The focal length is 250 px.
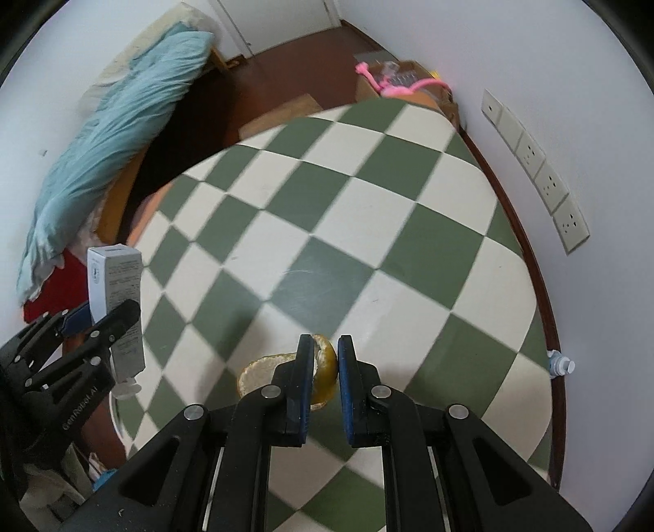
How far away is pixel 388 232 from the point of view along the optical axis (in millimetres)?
229

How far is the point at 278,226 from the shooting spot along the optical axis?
26.6 centimetres

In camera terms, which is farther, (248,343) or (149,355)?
(149,355)

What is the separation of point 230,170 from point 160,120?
79.1 centimetres

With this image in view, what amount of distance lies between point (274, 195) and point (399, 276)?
171mm

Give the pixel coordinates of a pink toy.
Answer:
[398,91]

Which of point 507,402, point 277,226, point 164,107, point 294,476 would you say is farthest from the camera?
point 164,107

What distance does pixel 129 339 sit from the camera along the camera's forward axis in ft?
0.494

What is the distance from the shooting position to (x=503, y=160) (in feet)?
1.610

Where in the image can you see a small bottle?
(562, 364)

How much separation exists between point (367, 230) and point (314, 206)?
64 mm

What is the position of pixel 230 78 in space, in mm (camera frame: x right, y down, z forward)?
(-757, -1593, 1448)

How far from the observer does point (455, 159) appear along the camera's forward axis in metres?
0.231

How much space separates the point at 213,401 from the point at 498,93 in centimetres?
80.4

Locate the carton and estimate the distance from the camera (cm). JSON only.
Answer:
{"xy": [117, 303], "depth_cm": 14.2}

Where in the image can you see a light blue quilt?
(115, 123)

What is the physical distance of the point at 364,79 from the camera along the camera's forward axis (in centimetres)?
68.2

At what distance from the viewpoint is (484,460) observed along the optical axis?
0.156 feet

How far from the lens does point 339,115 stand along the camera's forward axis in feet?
0.980

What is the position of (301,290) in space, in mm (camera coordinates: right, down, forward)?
(-22, 12, 236)

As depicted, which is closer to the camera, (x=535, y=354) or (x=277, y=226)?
(x=535, y=354)
